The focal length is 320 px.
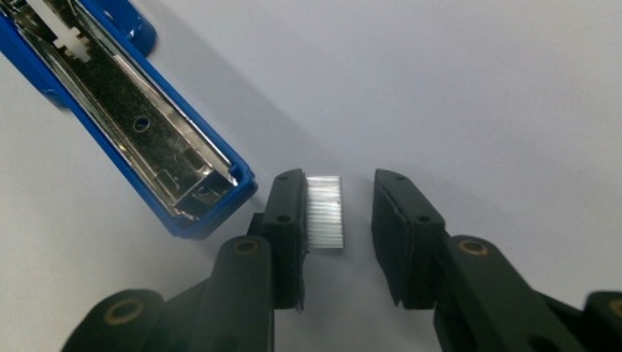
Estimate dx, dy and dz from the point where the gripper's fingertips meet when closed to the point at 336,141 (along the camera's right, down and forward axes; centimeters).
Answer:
(0.1, -1.9, 0.6)

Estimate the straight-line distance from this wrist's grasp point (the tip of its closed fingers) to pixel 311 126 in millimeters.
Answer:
28

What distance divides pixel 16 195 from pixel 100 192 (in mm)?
33

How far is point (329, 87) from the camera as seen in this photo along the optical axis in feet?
0.408

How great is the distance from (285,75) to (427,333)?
105mm

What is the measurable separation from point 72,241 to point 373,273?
108 millimetres

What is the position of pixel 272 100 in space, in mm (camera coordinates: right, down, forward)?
(-15, -29, 124)

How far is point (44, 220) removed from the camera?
0.117 m

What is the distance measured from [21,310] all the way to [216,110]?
0.097 metres

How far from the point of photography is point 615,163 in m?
0.112

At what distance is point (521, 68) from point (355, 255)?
9.7 centimetres

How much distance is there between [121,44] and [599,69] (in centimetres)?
16.8

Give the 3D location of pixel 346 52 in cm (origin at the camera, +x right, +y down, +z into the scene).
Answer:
(1.5, -4.9, 12.7)

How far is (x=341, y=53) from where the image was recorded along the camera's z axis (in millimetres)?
127

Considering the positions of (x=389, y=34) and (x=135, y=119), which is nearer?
(x=135, y=119)

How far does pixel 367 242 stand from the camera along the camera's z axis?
0.110 m

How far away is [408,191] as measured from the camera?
8.0 centimetres

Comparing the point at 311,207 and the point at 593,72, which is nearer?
the point at 311,207

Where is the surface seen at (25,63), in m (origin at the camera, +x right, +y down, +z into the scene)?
(-0.108, -0.042, 0.120)

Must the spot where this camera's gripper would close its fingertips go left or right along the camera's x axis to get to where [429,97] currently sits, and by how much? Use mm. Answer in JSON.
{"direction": "right", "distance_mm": 36}

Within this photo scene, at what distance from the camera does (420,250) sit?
68mm

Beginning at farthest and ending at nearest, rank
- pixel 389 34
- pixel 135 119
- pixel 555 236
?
pixel 389 34 → pixel 555 236 → pixel 135 119

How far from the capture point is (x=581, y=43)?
0.124 m

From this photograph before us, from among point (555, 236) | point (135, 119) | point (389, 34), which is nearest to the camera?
point (135, 119)

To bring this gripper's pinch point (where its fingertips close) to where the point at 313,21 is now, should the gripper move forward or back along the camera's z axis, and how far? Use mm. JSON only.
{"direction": "forward", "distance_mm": 19}

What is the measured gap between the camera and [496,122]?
11.8 centimetres

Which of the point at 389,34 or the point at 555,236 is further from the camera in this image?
the point at 389,34
